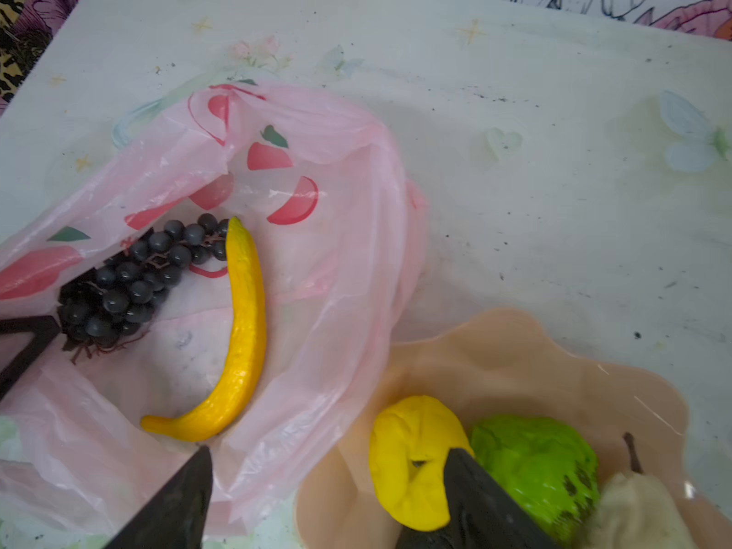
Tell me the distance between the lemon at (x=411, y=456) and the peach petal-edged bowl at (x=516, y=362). Approx. 0.107 m
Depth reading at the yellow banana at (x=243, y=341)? Approx. 0.246 m
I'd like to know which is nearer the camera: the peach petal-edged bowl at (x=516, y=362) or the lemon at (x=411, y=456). The lemon
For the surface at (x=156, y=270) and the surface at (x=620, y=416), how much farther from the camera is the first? Approx. 0.036 m
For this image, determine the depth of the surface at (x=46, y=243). Approx. 0.190 m
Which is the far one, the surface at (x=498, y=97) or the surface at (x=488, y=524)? The surface at (x=498, y=97)
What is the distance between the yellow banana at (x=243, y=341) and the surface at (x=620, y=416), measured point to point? Approx. 0.270 m
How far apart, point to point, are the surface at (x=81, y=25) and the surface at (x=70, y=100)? Approx. 0.117 m
